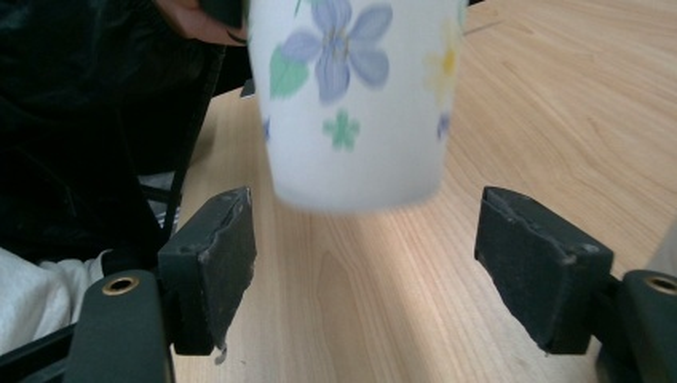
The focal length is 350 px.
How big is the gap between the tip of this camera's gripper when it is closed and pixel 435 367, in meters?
0.112

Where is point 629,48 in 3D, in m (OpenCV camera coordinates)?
(0.268, -0.131, 0.316)

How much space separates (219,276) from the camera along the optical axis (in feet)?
0.249

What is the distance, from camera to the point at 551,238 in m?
0.070

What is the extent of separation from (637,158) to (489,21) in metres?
0.269

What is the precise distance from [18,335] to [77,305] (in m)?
0.041

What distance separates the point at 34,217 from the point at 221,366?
0.238 meters

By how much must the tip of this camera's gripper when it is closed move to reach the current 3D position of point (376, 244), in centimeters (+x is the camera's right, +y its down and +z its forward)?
(1.7, 3.0, 12.5)

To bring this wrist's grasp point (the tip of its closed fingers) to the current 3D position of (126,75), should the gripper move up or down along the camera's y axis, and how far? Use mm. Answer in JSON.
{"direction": "up", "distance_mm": 91}

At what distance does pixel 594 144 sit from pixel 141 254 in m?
0.428

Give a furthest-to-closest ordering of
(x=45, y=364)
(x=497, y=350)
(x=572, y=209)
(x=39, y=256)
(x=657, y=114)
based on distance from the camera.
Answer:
(x=39, y=256)
(x=657, y=114)
(x=572, y=209)
(x=497, y=350)
(x=45, y=364)

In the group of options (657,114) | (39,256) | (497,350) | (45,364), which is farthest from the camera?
(39,256)

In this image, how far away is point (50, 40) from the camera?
23.5cm

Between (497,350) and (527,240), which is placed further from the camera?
(497,350)

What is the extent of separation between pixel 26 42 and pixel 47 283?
0.169 m

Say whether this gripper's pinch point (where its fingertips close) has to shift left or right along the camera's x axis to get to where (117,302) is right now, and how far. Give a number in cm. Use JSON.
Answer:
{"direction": "left", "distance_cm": 4.8}

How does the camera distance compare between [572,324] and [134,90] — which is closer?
[572,324]

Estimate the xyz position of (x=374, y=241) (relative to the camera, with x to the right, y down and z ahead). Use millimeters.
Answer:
(25, 35, 240)

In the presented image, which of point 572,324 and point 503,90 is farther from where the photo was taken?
point 503,90

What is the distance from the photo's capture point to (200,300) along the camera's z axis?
0.070m

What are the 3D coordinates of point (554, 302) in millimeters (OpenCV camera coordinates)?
(44, 22, 69)

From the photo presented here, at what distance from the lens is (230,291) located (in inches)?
3.25

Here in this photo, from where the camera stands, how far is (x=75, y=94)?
0.854 ft

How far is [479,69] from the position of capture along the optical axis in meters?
0.355

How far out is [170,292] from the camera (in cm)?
6.8

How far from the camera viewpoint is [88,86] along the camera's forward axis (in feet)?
0.840

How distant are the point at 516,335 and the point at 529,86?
0.770ft
